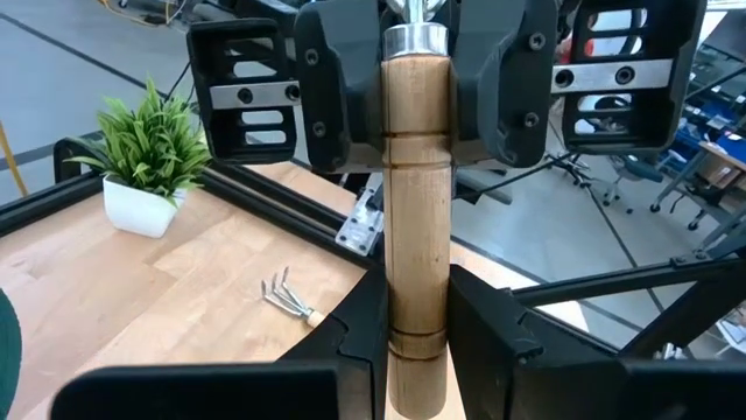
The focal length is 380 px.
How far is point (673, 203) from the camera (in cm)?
449.3
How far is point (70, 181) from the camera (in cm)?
43.1
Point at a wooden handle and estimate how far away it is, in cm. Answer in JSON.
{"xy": [415, 74], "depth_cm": 8.3}
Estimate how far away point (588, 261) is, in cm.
283.6
